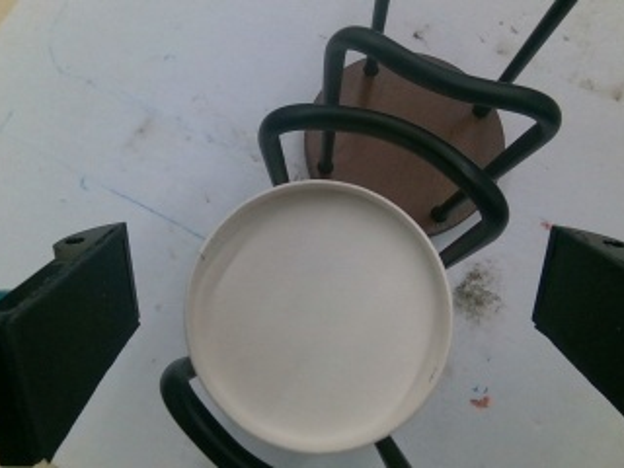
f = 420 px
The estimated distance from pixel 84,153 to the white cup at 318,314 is 21.3 cm.
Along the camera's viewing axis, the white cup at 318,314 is 9.0 cm out.
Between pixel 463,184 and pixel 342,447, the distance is 6.5 cm.
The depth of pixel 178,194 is 23.6 cm.
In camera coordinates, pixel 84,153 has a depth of 24.2 cm.
